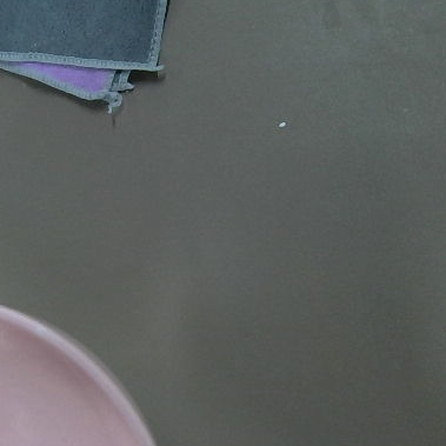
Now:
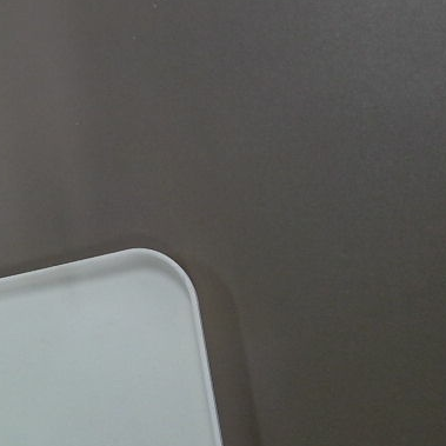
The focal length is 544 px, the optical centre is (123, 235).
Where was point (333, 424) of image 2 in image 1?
out of view
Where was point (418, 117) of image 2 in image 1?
out of view
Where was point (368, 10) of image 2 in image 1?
out of view
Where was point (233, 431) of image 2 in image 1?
out of view
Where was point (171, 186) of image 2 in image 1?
out of view
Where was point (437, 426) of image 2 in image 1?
out of view
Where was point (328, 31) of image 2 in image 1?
out of view
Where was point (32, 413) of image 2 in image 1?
out of view
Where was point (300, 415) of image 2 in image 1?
out of view
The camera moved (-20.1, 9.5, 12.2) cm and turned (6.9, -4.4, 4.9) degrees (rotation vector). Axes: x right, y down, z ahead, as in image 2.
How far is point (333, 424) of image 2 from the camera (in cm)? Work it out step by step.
In image 1: out of view, so can't triangulate
Estimated depth: about 26.2 cm
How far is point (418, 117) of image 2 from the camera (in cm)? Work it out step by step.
In image 1: out of view, so can't triangulate
Estimated depth: about 25.9 cm
